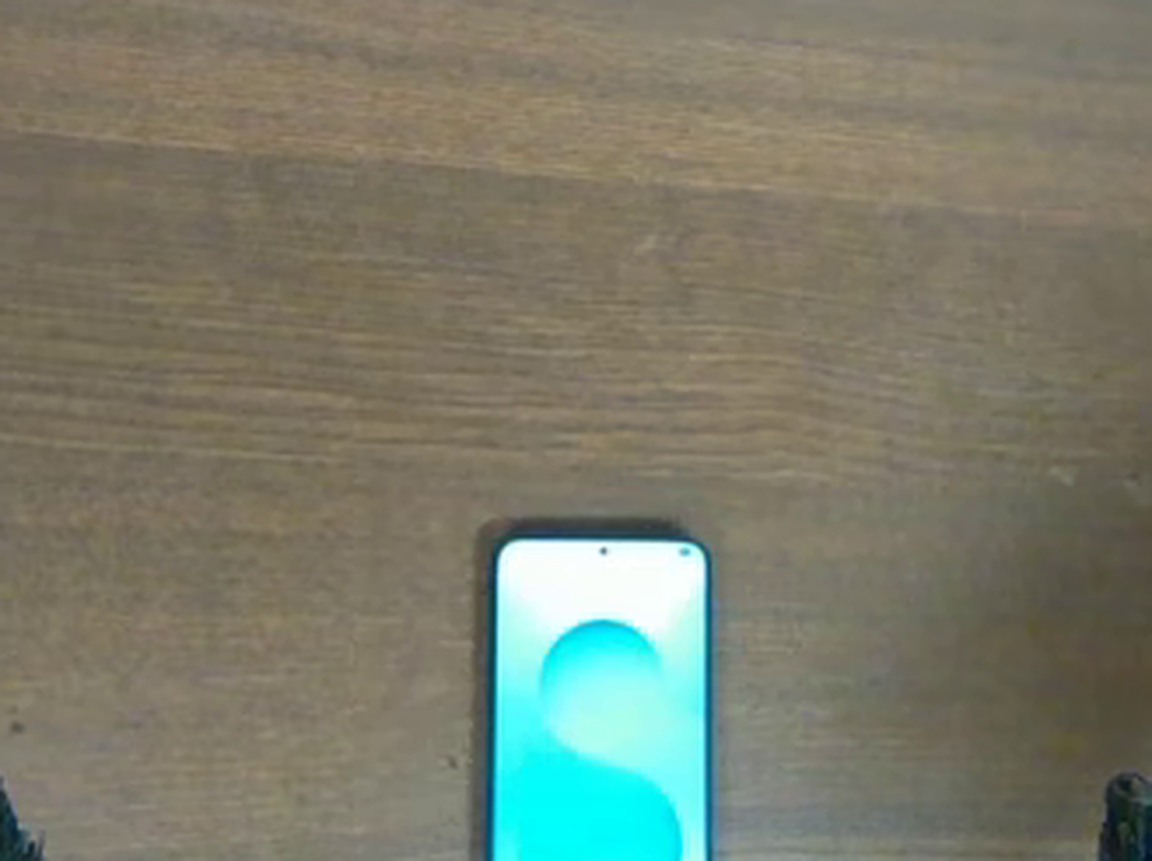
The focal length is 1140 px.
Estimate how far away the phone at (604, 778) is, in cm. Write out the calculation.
Real span ~ 7.3 cm
Endpoints: (491, 778), (709, 778)
Span in the image = 709 - 491 = 218 px
Distance from the camera = focal length * real span / span in the image = 1140 * 7.3 / 218 = 38.2 cm
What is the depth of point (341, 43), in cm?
39.9
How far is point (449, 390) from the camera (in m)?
0.392
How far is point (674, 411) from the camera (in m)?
0.408
